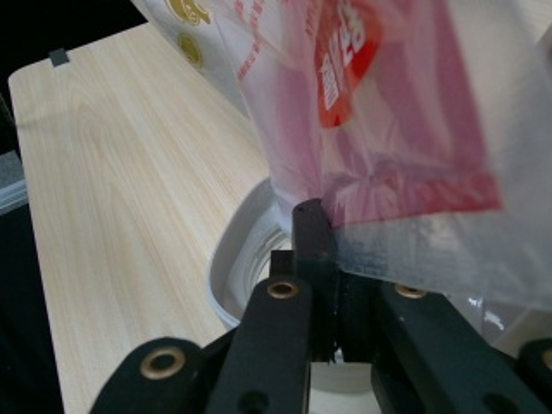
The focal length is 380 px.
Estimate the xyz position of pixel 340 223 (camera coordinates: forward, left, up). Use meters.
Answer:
(0.096, -0.017, -0.004)

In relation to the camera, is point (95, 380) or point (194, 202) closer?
point (95, 380)

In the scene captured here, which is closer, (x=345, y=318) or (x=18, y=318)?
(x=345, y=318)

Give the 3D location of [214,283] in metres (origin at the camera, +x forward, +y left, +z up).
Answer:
(0.132, 0.021, -0.027)

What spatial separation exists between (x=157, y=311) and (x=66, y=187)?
16.5cm

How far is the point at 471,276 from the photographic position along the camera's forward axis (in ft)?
0.226

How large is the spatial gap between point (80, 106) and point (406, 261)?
438 mm

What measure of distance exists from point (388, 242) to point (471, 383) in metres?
0.036

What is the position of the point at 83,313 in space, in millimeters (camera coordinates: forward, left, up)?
(252, 126, -70)

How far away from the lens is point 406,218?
0.254 ft

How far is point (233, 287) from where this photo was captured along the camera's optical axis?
0.140 metres

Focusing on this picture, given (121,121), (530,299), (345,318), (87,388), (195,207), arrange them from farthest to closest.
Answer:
(121,121) > (195,207) > (87,388) > (345,318) > (530,299)

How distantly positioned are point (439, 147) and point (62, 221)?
317 mm

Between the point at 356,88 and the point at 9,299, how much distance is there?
398mm

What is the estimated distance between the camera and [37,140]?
390 millimetres

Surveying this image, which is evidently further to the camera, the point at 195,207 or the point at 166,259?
the point at 195,207

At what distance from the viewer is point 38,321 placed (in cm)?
34.9

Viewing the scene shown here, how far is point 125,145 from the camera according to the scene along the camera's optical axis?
1.188ft

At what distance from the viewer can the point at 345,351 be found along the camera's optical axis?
8.3 cm

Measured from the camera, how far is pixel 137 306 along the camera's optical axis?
0.249m

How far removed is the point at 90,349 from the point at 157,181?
0.461ft

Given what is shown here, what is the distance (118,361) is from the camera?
22.7cm

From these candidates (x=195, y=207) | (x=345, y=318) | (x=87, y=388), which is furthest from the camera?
(x=195, y=207)
